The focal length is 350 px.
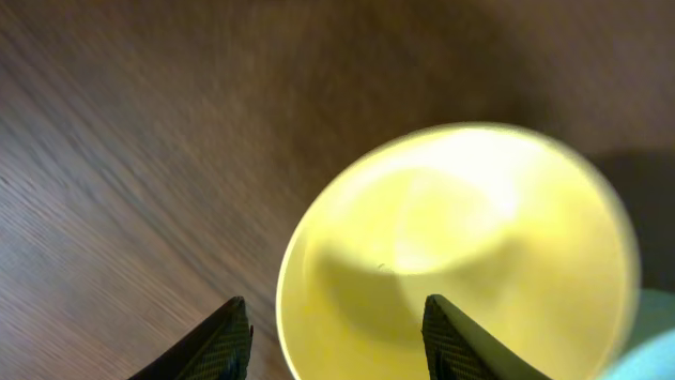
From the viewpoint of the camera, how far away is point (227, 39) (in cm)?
14.3

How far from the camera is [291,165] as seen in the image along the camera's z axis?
0.502 feet

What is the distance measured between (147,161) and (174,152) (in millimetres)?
13

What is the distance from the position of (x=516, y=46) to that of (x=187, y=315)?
19.1 cm

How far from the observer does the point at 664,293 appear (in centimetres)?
17.0

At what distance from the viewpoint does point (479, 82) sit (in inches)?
5.88

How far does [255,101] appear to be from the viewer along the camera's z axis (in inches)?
5.81

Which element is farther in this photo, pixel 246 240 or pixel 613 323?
pixel 246 240

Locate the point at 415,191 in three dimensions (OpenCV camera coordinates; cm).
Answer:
(3.5, 0.0, 15.6)

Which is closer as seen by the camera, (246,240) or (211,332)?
(211,332)

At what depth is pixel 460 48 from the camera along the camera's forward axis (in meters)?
0.15

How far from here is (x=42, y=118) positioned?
146 millimetres

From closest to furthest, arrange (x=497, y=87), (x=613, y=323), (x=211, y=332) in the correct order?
(x=211, y=332) < (x=613, y=323) < (x=497, y=87)

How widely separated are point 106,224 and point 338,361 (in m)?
0.12

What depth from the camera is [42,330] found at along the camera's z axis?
6.41 inches

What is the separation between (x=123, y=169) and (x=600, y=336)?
0.20 metres

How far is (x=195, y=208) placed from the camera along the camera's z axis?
155 millimetres

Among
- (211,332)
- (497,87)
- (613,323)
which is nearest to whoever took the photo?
(211,332)

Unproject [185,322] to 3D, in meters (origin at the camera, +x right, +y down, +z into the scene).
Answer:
(-0.072, 0.063, 0.165)

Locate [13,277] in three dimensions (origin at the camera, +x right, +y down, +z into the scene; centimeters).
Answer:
(-14.8, 4.0, 15.8)

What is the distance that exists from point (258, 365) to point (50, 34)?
0.17 metres
